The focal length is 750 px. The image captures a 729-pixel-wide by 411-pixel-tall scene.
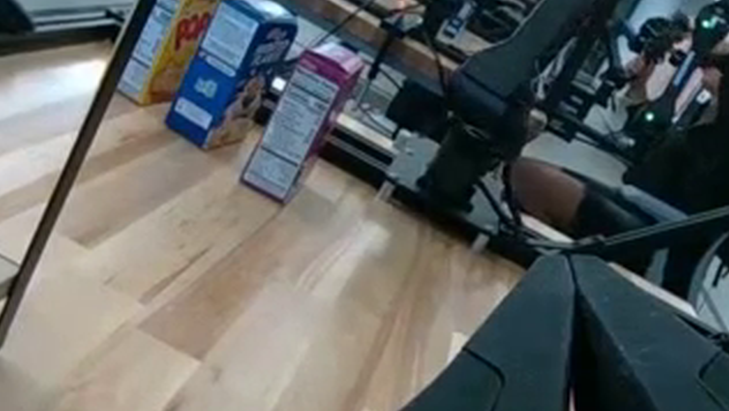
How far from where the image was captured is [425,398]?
2.60 inches

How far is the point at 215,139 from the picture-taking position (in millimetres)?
659

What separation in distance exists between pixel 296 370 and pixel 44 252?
14.9 cm

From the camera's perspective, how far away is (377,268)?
0.60 metres

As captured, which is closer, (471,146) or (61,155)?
(61,155)

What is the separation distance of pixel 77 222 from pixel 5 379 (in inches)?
5.64

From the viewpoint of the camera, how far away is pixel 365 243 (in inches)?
25.12

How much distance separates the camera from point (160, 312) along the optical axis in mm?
439

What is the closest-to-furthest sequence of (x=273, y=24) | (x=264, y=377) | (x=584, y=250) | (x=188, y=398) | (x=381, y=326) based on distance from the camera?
(x=188, y=398) < (x=264, y=377) < (x=381, y=326) < (x=273, y=24) < (x=584, y=250)

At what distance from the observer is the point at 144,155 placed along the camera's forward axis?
598 mm

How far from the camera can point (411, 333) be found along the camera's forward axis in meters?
0.54

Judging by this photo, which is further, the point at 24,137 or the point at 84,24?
the point at 84,24

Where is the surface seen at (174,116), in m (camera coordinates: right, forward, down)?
(-0.153, 0.657, -0.075)

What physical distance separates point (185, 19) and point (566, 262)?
0.60 metres

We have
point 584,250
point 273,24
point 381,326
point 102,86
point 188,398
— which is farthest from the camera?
point 584,250

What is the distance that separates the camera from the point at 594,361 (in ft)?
0.27

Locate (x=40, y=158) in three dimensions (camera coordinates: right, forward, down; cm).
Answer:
(-20.5, 52.9, -3.2)

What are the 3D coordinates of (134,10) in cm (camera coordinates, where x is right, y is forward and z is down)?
(-8.6, 30.4, -7.5)

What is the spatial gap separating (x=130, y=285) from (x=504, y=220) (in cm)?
41.4

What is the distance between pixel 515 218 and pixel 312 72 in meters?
0.29

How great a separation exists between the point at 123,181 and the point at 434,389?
0.51 meters

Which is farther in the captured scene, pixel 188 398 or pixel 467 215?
pixel 467 215

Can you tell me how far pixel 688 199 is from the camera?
6.112ft
